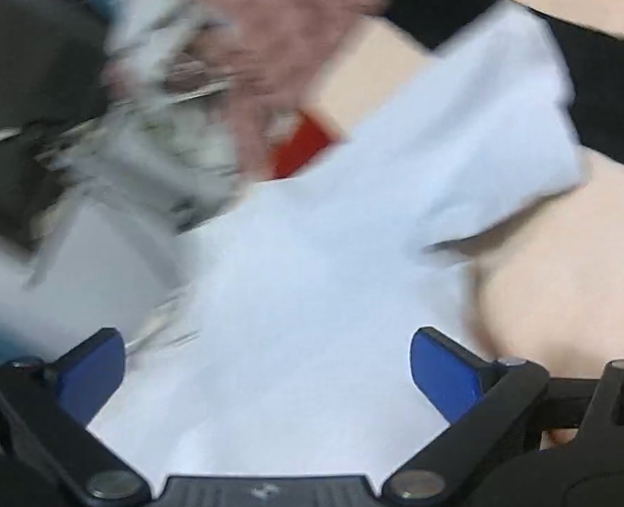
Is the point at column 209, row 140 nearer the camera than the point at column 544, row 260, or is it the reverse? Reply in plain English.
It looks like the point at column 544, row 260 is nearer.
Of the point at column 290, row 47 and the point at column 224, row 130, which sits deeper in the scene? Reply in plain English.
The point at column 224, row 130 is further away.
Of the two, the point at column 548, row 33 and the point at column 95, row 116, which is closest to the camera? Reply in plain English.
Closer: the point at column 548, row 33
Estimate the true distance between the point at column 163, row 118 and the point at column 224, row 130. Reply in plain English.
Straight line: 0.161 metres.
For this image, determine the depth of the point at column 163, row 118. Reply in plain English.
Close to 1.194 metres.
Estimate the distance that separates the point at column 548, row 33 and the point at column 209, row 140. Reply in plain English.
Just about 0.985 metres.
